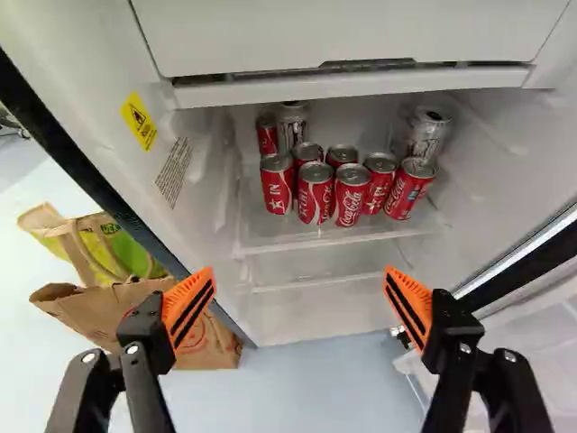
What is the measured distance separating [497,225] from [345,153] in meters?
0.246

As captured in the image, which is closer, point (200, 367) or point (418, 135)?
point (418, 135)

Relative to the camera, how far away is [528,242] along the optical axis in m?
0.272

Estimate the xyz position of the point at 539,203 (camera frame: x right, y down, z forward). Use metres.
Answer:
(0.288, -0.026, 0.249)

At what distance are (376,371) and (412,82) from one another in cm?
65.5

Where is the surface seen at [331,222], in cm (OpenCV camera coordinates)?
(6.2, -0.5, 39.7)

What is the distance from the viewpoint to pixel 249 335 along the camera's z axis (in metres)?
0.469

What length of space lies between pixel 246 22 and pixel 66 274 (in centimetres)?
107.6

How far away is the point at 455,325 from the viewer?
0.109 meters

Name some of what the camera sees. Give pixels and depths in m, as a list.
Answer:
- red cans [315, 194]: 0.337 m

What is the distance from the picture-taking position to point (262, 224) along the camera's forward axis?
429mm

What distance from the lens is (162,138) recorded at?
0.583ft

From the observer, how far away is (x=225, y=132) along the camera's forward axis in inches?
15.54

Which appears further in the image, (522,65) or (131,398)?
(522,65)

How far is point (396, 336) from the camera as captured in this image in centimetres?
62.6

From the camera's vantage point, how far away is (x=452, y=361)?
0.098m

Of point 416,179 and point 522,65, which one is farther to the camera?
point 416,179

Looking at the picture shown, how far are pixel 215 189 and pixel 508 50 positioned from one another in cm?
34.5
